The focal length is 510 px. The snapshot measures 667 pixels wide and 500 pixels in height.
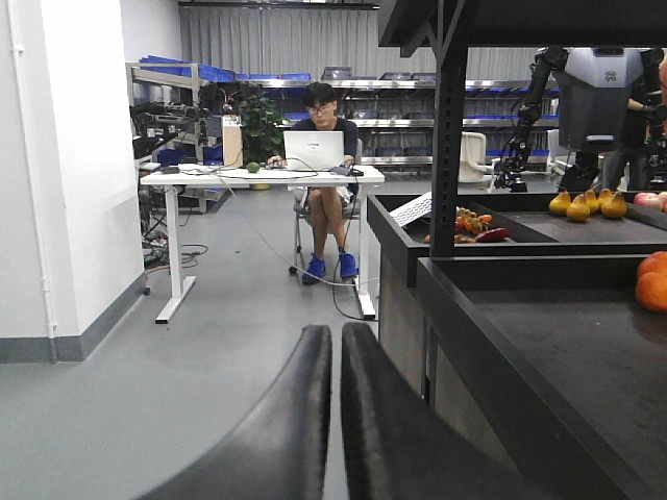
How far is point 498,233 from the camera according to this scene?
60.33 inches

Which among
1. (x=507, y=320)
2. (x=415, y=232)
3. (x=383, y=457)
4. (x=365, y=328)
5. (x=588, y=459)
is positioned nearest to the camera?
(x=383, y=457)

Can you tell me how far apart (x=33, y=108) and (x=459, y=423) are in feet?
6.244

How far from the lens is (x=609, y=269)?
1078 mm

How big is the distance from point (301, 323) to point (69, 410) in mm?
1096

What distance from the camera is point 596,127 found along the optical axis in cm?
227.1

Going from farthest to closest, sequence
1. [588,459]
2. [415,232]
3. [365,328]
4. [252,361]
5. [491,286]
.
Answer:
[252,361] > [415,232] > [491,286] > [588,459] > [365,328]

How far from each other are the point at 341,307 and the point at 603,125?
153.3 cm

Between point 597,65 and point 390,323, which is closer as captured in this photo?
point 390,323

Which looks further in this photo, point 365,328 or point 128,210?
point 128,210

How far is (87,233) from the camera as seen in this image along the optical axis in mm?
2294

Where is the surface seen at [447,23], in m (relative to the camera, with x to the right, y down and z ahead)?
(0.236, -0.422, 1.044)

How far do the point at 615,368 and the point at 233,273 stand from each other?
9.378 ft

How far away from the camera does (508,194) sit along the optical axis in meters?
1.950

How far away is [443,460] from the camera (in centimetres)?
6.7

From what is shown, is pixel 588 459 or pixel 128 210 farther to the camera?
pixel 128 210

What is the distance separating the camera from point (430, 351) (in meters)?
1.170

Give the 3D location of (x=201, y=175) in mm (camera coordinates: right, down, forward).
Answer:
(-661, -296, 2660)

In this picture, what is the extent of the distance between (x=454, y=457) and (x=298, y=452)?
0.067 ft

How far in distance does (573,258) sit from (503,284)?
0.154m

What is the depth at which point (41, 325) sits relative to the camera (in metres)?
2.192

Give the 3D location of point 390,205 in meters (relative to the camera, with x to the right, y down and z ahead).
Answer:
(0.223, -0.102, 1.918)

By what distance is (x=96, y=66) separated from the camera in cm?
238.6
